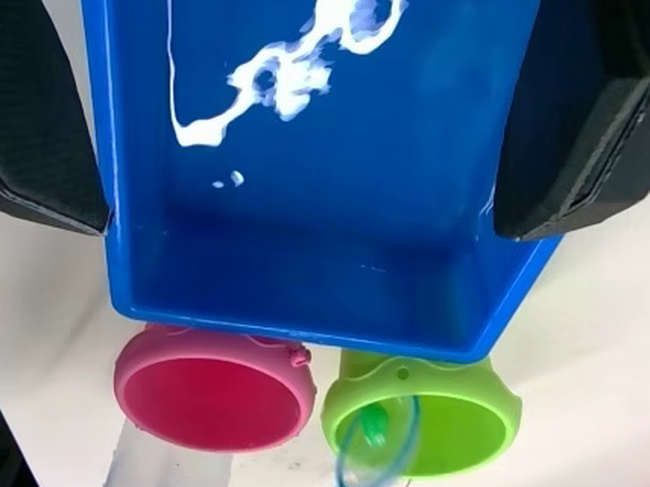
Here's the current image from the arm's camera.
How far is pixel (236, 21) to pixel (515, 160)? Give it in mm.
Just about 174 millimetres.
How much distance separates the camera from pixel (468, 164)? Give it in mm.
I'd estimate 291 millimetres.
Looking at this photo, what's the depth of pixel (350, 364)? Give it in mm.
315 millimetres from the camera.
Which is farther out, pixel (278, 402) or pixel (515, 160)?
My answer is pixel (278, 402).
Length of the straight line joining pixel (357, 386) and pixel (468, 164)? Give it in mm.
roughly 123 millimetres
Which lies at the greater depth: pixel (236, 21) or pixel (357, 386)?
Pixel (357, 386), I'd say.
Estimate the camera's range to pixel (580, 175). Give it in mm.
It's roughly 66 millimetres from the lens.
